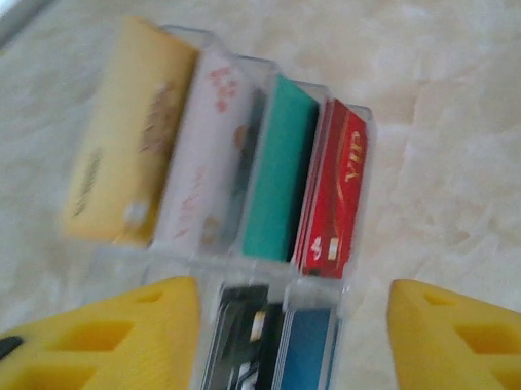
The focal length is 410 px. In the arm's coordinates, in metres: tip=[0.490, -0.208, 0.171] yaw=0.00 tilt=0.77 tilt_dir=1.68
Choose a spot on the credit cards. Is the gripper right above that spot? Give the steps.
Credit cards: at (276, 173)
Going straight down, the gripper lands at: (317, 288)
Error right in the picture ~ -0.017 m
Error up in the picture ~ 0.052 m
Picture right, in the arm's axes = (cos(yaw), sin(yaw)) = (cos(0.00), sin(0.00)) = (1.000, 0.000)
Picture up, in the arm's axes = (-sin(yaw), cos(yaw)) = (0.000, 1.000)
Move = error right * picture right + error up * picture up = -0.017 * (1.000, 0.000) + 0.052 * (0.000, 1.000) = (-0.017, 0.052) m
New position = tip + move = (0.490, -0.208) + (-0.017, 0.052) = (0.473, -0.156) m
Distance to move = sqrt((-0.017)**2 + 0.052**2) = 0.055 m
Lined up (within 0.02 m)? 0.055 >= 0.02, so no
